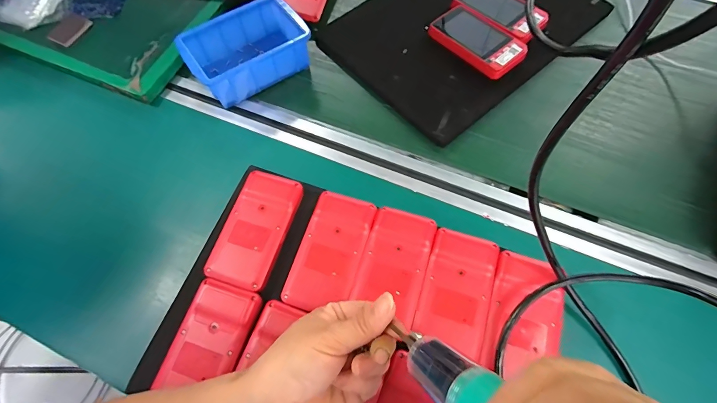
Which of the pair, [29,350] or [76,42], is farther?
[29,350]

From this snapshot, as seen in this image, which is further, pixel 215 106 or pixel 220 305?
pixel 215 106

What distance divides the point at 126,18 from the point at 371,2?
360mm

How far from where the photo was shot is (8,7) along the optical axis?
1.684ft

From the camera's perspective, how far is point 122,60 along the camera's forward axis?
1.537 feet

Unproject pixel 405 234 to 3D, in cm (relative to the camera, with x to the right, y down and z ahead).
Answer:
(4.6, 3.3, 34.5)

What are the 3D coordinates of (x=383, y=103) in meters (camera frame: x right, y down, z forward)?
(0.032, -0.128, 0.457)

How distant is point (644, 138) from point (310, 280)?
442 mm

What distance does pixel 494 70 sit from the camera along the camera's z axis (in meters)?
0.439

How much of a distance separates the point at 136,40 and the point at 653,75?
0.712 m

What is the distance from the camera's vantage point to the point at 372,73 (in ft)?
1.552

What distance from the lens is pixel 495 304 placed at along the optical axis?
0.319 m

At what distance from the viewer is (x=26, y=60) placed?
0.481m

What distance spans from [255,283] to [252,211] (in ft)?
0.244

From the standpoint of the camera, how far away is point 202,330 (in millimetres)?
323

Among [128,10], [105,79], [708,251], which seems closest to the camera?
[708,251]

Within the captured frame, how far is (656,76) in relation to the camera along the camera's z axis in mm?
476

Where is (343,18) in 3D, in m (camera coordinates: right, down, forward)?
(-0.021, -0.267, 0.511)

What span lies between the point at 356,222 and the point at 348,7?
0.359 metres

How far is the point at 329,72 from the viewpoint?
1.585 feet

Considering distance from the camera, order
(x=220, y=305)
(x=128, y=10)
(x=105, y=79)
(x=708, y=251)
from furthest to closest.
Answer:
1. (x=128, y=10)
2. (x=105, y=79)
3. (x=708, y=251)
4. (x=220, y=305)

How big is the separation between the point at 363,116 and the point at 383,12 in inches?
7.21

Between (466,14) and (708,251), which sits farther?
(466,14)
